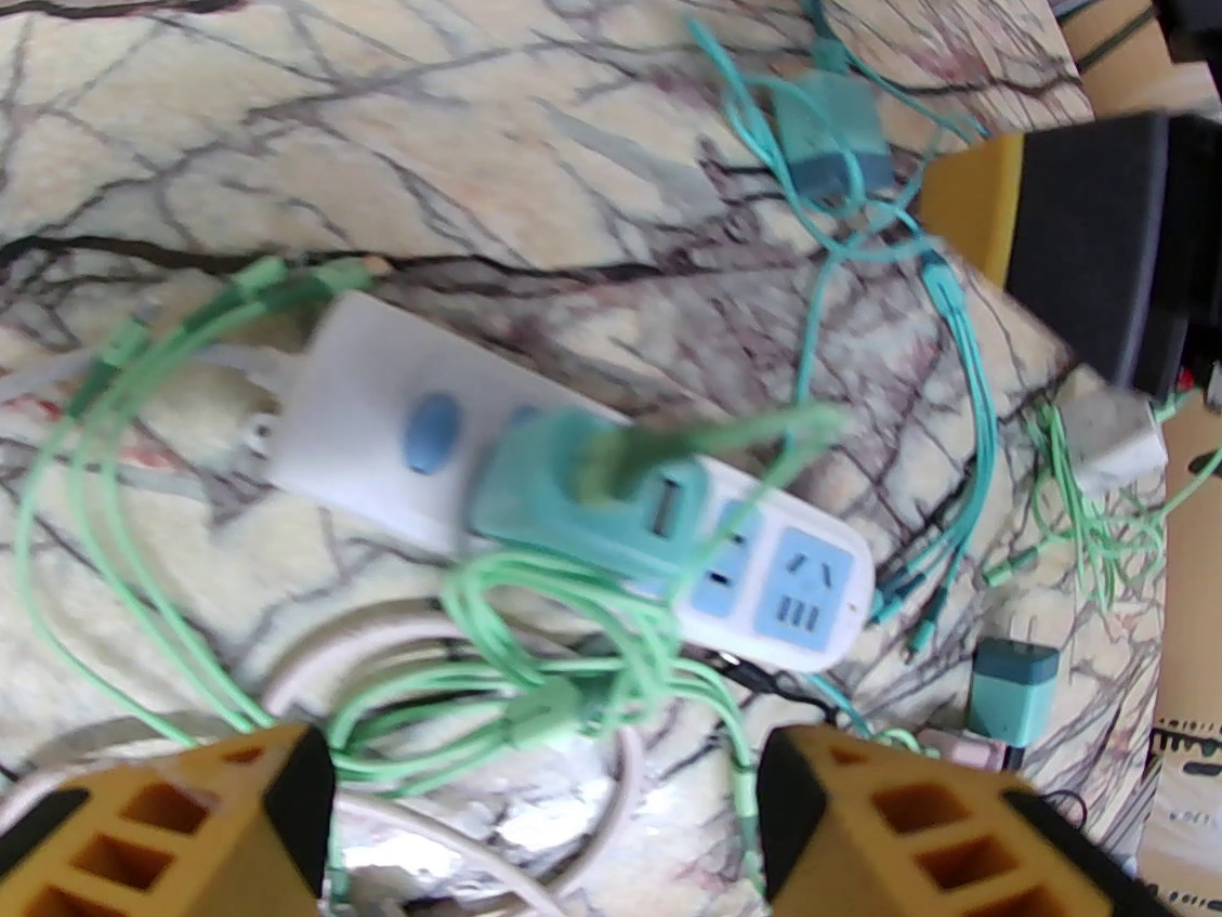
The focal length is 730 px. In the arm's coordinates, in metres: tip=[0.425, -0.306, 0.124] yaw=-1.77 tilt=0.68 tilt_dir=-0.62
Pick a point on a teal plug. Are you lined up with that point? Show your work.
Teal plug: pixel (591, 513)
Going straight down, the gripper lands at: (392, 623)
Gap right in the image ≈ 0.029 m
Gap up in the image ≈ 0.032 m
Image right, in the arm's axes = (cos(yaw), sin(yaw)) = (cos(-1.77), sin(-1.77)) = (-0.198, -0.980)
Image up, in the arm's axes = (-sin(yaw), cos(yaw)) = (0.980, -0.198)
Move = gap right · image right + gap up · image up = 0.029 · (-0.198, -0.980) + 0.032 · (0.980, -0.198) = (0.026, -0.035) m
Goal = tip + move = (0.425, -0.306) + (0.026, -0.035) = (0.451, -0.341) m
Length of the move = √(0.026² + (-0.035)²) = 0.044 m
Lined up (within 0.02 m)? 0.044 ≥ 0.02, so no
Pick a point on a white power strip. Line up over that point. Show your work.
White power strip: pixel (373, 416)
Going straight down, the gripper lands at: (392, 623)
Gap right in the image ≈ -0.009 m
Gap up in the image ≈ 0.054 m
Image right, in the arm's axes = (cos(yaw), sin(yaw)) = (cos(-1.77), sin(-1.77)) = (-0.198, -0.980)
Image up, in the arm's axes = (-sin(yaw), cos(yaw)) = (0.980, -0.198)
Move = gap right · image right + gap up · image up = -0.009 · (-0.198, -0.980) + 0.054 · (0.980, -0.198) = (0.055, -0.002) m
Goal = tip + move = (0.425, -0.306) + (0.055, -0.002) = (0.480, -0.308) m
Length of the move = √(0.055² + (-0.002)²) = 0.055 m
Lined up before the move (within 0.02 m)? 0.055 ≥ 0.02, so no
